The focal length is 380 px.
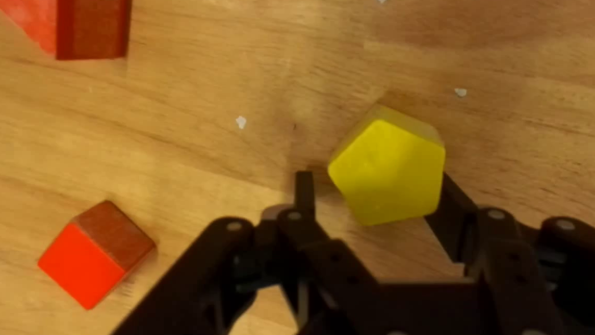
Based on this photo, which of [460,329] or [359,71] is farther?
[359,71]

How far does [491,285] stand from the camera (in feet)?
0.277

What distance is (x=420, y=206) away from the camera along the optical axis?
142 mm

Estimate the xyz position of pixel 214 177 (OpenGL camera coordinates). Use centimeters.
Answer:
(-4.1, -0.5, -18.8)

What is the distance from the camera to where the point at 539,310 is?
7.4 cm

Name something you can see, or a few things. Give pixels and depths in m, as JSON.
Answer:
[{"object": "red wedge", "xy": [70, 17], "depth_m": 0.144}, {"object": "yellow block", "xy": [387, 174], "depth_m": 0.140}, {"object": "red-orange block", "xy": [97, 257], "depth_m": 0.180}]

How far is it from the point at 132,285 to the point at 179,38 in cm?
13.8

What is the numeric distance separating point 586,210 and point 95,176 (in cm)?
23.3

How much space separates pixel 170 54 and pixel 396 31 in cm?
10.1

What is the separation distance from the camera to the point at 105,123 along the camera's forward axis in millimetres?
192

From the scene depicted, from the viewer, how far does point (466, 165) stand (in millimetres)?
164

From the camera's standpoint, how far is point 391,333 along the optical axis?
0.226 feet

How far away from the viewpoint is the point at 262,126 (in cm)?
17.7

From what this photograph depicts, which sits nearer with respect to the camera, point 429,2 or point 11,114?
point 429,2

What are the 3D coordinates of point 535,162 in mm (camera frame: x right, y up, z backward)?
(101, 2, -159)

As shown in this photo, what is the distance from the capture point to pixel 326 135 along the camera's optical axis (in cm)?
17.2

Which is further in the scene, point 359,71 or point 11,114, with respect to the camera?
point 11,114

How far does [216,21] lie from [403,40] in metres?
0.081
